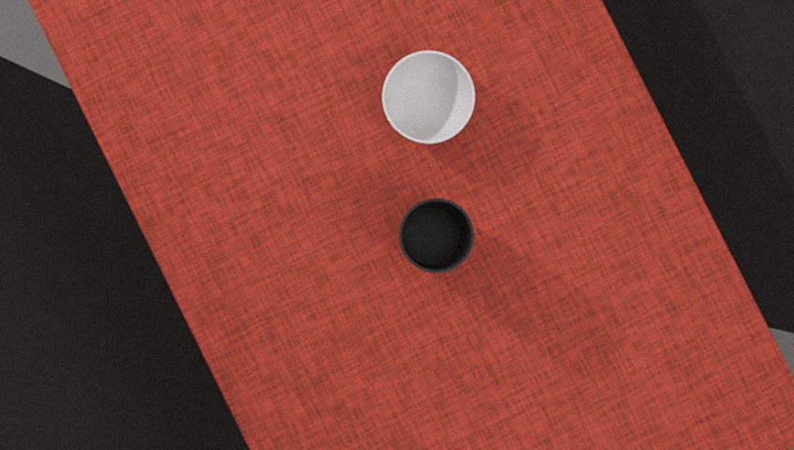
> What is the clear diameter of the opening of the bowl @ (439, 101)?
about 10 cm
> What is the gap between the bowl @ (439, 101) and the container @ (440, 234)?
about 7 cm
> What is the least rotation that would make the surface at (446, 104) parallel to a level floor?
about 1°
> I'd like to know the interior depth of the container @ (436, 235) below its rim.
about 12 cm
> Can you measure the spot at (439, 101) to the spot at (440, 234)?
about 17 cm
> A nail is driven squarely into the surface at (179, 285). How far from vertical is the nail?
about 0°
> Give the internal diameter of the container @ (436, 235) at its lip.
about 7 cm
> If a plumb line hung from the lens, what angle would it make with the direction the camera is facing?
about 1°
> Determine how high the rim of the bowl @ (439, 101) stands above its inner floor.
about 6 cm
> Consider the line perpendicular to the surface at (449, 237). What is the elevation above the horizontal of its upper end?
about 90°
